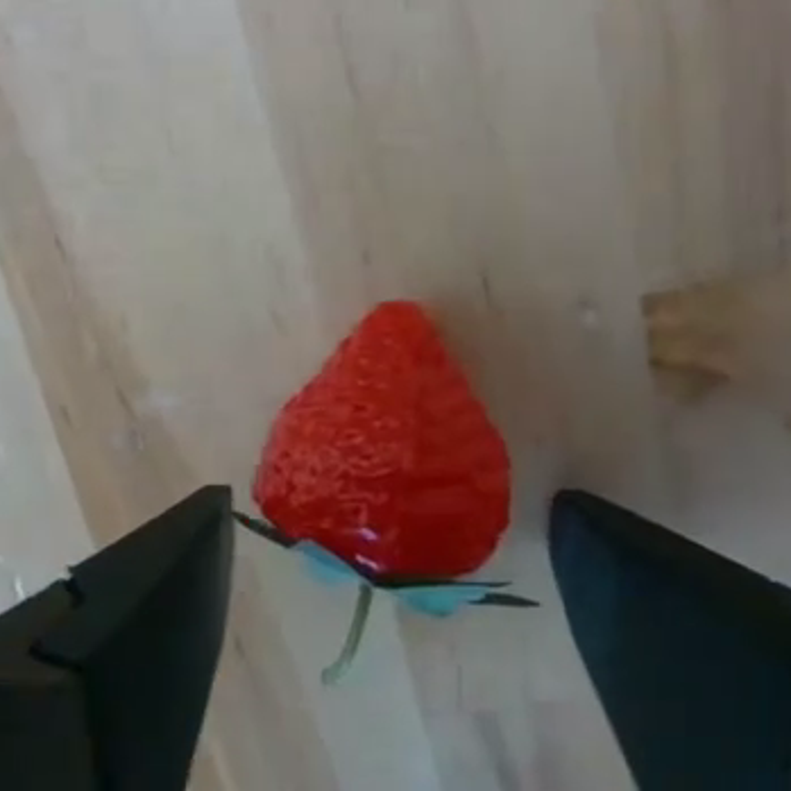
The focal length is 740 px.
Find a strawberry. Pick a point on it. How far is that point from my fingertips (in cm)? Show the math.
Where the fingertips would meet: pixel (397, 516), depth: about 11.0 cm
Strawberry: pixel (379, 488), depth: about 9.1 cm
Ahead = object depth - fingertip depth = 9.1 - 11.0 = -1.9 cm
Right of the fingertips: about -0.4 cm
Down from the fingertips: about -0.7 cm
Total distance = sqrt(ahead^2 + right^2 + down^2) = sqrt((-1.9)^2 + (-0.4)^2 + (-0.7)^2) = 2.1 cm
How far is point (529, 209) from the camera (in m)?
0.103
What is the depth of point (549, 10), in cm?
9.6
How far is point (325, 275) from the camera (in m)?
0.109
